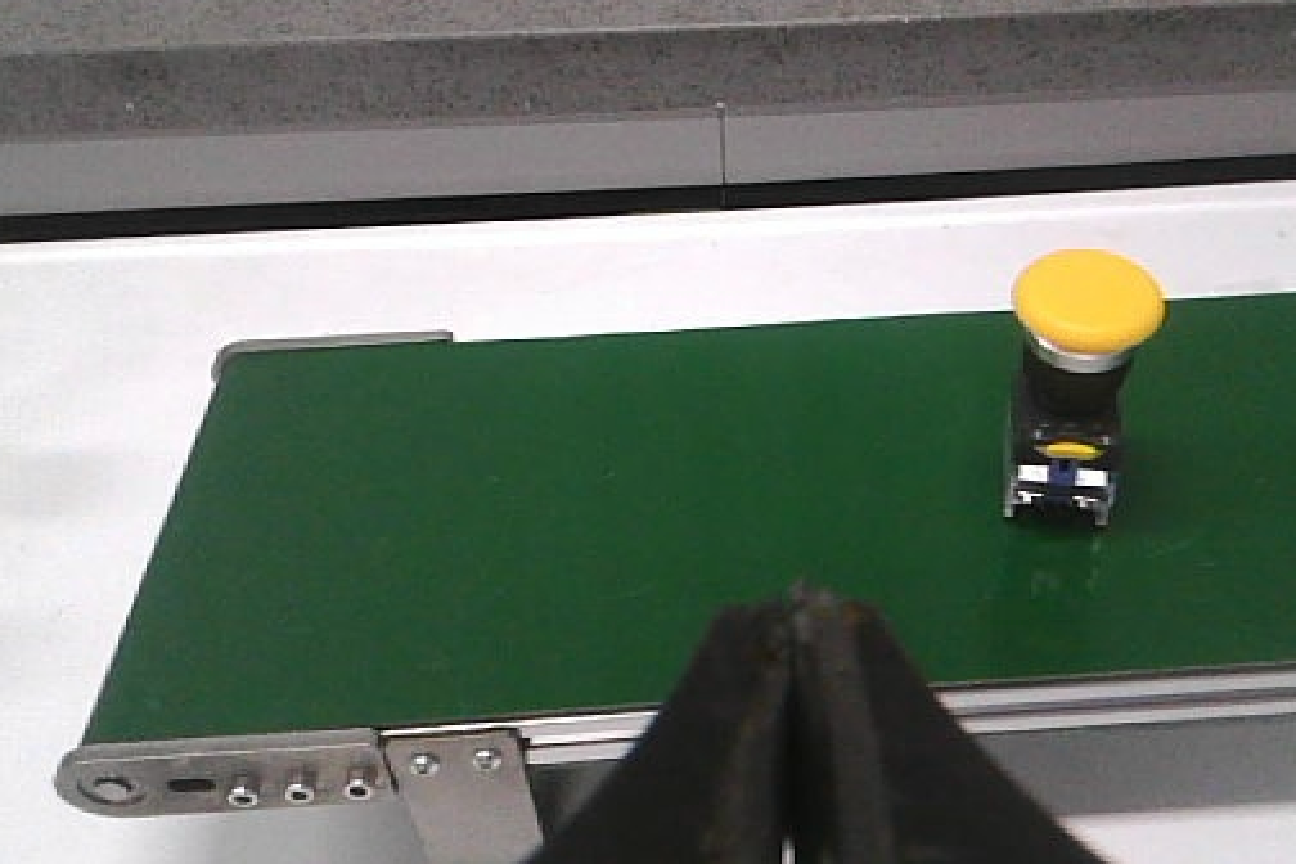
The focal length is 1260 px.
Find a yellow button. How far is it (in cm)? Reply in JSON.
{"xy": [1094, 302], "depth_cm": 32.4}
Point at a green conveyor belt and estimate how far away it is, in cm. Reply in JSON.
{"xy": [417, 531], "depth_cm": 36.8}
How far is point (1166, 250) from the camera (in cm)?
56.7
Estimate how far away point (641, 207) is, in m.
0.604
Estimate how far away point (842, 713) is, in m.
0.093
